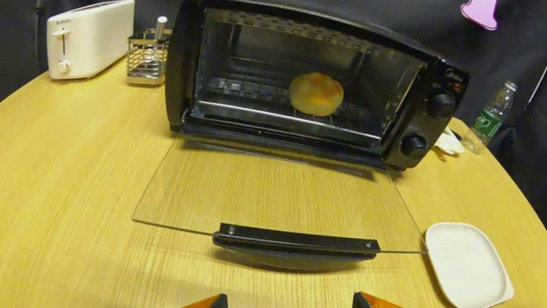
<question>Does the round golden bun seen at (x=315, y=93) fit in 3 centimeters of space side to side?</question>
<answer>No.</answer>
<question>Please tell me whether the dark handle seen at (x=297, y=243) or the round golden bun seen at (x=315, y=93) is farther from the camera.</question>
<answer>The round golden bun.</answer>
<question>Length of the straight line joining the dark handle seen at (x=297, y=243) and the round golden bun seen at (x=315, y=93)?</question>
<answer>19 centimeters.</answer>
